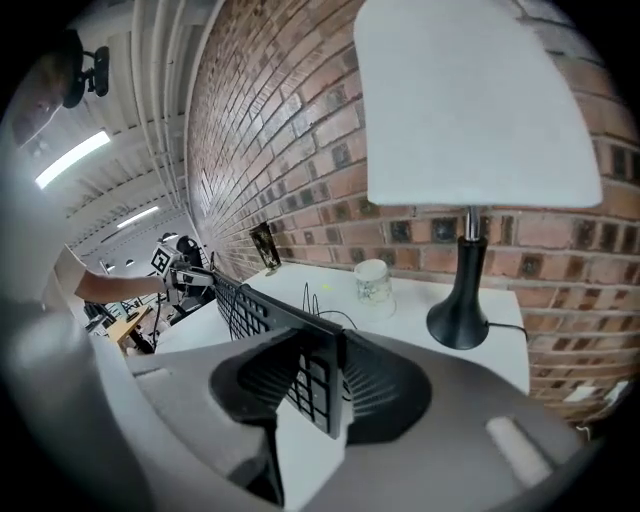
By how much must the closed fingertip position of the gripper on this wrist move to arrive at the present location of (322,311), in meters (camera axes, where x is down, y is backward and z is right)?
(0.067, -0.202, 0.010)

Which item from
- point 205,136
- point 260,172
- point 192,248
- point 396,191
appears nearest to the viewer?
point 396,191

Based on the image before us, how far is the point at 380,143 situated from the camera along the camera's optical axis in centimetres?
8.8

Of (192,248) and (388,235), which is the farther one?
(192,248)

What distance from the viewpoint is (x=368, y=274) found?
22.7 cm

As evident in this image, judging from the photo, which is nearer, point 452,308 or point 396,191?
point 396,191

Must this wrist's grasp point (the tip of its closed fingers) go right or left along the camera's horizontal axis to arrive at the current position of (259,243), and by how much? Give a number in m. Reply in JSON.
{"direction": "left", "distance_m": 0.241}

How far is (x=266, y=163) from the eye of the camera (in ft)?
1.528

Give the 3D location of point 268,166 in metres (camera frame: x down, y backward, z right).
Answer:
(-0.310, -0.467, -0.183)

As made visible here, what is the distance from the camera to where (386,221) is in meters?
0.294

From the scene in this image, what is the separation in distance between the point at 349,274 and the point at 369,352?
344mm

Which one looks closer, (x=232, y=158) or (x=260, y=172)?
(x=260, y=172)

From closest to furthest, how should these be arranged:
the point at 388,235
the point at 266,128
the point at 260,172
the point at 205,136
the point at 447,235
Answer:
the point at 447,235 < the point at 388,235 < the point at 266,128 < the point at 260,172 < the point at 205,136

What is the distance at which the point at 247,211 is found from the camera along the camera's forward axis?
2.435 feet

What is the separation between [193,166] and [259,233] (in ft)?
6.473

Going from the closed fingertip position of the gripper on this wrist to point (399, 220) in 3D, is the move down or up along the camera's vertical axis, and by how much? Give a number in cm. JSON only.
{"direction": "up", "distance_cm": 12.1}

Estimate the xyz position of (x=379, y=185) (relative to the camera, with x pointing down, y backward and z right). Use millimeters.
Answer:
(-51, -101, 43)

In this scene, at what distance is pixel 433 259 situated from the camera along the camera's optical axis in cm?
25.7

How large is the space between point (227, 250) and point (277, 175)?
1.573 m

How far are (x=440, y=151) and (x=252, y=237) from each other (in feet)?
2.066

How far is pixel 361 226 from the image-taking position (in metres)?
0.341

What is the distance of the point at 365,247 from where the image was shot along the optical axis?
0.359 metres

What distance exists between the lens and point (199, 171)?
4.115 ft

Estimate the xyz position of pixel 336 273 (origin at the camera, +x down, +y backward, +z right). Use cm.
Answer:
(5.4, -44.0, 4.6)

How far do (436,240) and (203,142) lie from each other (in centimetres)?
156.7

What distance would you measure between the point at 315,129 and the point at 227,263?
2355 mm

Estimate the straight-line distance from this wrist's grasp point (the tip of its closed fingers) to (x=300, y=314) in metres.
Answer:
0.012
